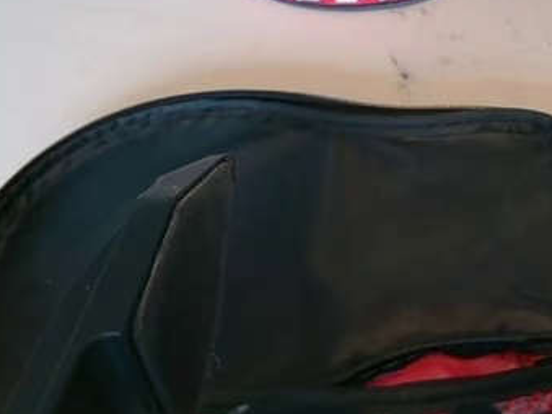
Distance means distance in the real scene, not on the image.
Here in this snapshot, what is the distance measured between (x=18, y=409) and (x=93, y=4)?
0.361 m

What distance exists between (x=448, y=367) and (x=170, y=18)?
25.5cm

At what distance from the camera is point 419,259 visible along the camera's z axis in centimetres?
24.7

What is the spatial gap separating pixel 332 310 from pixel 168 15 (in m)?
0.215

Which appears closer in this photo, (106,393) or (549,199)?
(106,393)

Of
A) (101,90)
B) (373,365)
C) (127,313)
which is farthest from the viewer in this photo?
(101,90)

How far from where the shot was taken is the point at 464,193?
0.257 metres

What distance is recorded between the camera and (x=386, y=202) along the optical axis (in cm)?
26.5

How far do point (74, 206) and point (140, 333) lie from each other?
0.744 ft

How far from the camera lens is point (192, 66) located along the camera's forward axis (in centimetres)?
34.6

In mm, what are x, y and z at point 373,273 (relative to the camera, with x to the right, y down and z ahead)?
(38, 25, 250)

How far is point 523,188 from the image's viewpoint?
0.251 meters

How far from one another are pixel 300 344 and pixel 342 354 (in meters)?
0.016

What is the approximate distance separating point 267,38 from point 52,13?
0.139 metres

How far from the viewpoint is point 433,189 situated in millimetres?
262

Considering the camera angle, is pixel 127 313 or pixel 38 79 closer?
pixel 127 313

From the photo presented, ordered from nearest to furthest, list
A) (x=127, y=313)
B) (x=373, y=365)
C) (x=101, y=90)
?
(x=127, y=313)
(x=373, y=365)
(x=101, y=90)

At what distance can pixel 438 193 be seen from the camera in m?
0.260

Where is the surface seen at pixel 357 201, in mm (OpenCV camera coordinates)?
(34, -3, 269)

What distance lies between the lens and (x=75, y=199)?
300 mm

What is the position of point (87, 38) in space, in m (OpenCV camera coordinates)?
(-0.106, -0.096, 0.377)

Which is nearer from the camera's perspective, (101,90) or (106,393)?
(106,393)

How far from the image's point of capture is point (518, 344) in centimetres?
21.6
